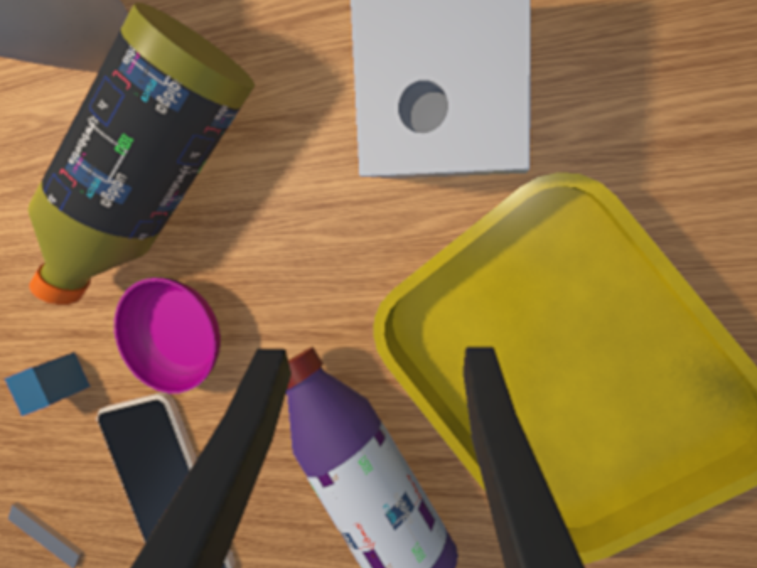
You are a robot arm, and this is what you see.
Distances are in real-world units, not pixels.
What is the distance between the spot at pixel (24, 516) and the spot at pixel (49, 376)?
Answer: 0.17 m
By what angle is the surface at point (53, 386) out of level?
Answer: 89 deg
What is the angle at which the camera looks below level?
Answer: 68 deg
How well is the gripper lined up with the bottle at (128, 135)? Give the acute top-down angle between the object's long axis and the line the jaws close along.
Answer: 49 deg
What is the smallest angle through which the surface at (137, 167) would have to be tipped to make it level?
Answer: 46 deg
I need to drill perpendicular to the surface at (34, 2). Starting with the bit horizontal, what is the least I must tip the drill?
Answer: 3 deg
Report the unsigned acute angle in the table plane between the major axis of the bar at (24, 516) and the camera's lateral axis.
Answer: 26 deg
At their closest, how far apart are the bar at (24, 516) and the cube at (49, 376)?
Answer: 0.13 m
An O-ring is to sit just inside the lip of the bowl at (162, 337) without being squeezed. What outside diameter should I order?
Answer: 0.08 m
